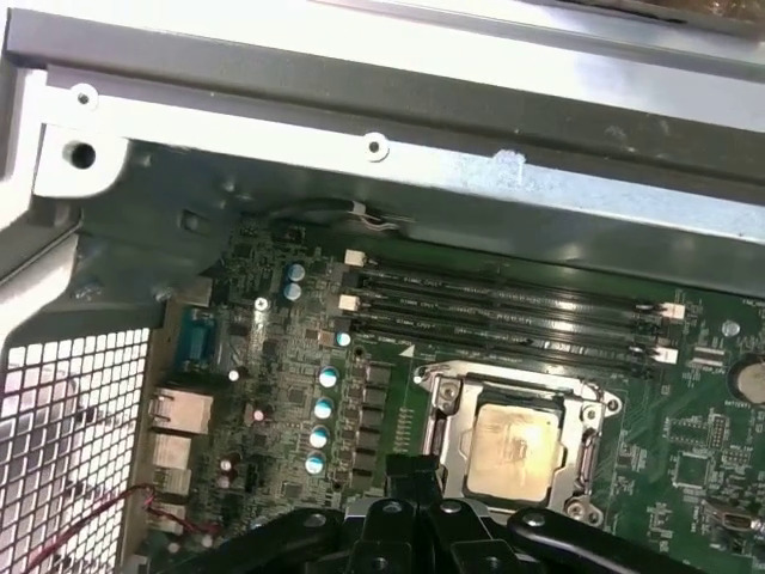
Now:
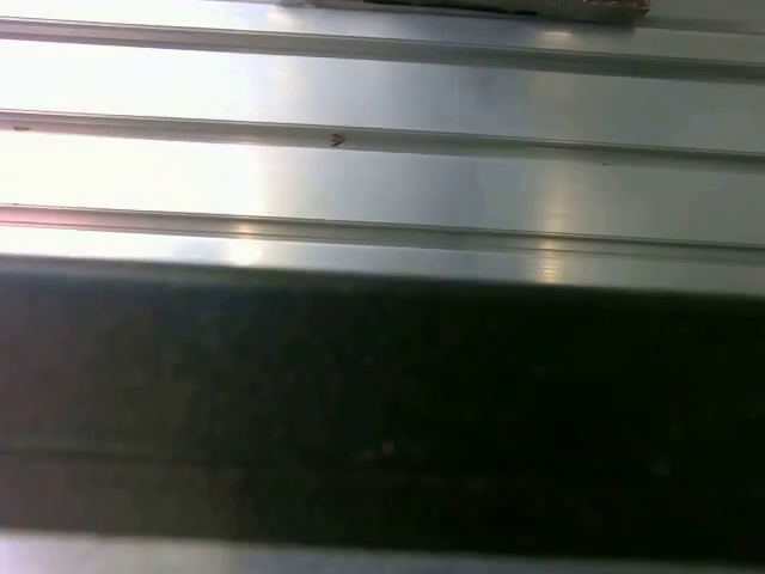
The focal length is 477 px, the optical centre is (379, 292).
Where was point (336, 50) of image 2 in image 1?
[523, 35]
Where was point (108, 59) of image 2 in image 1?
[345, 22]
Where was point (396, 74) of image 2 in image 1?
[567, 60]
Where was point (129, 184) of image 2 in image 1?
hidden
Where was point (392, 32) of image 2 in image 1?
[568, 26]
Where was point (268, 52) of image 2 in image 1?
[470, 30]
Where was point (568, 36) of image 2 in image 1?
[706, 43]
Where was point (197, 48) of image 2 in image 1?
[415, 21]
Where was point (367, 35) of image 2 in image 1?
[549, 26]
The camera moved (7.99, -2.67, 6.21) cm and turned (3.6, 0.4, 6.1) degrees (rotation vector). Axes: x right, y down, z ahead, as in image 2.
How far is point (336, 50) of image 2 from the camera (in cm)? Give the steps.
Same point in image 1: (523, 35)
Lens distortion: small
Corrected for the turn = (523, 35) rotated by (-3.6, -0.4, -6.1) degrees = (489, 60)
Shift in x = 489 - 336 = 153 px
Pixels from centre = 489 - 379 = 110 px
Depth = (focal length × move right - pixels from centre × move ahead) / shift = (477 × 7.99 - 110 × 6.21) / 153 = (3811.23 - 683.1) / 153 = 3128.13 / 153 = 20.4 cm
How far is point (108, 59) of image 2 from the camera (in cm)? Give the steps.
Same point in image 1: (345, 22)
Lens distortion: small
Corrected for the turn = (345, 22) rotated by (-3.6, -0.4, -6.1) degrees = (317, 65)
Shift in x = 317 - 108 = 209 px
Pixels from centre = 317 - 379 = -62 px
Depth = (focal length × move right - pixels from centre × move ahead) / shift = (477 × 7.99 - (-62) × 6.21) / 209 = (3811.23 - (-385.02)) / 209 = 4196.25 / 209 = 20.1 cm
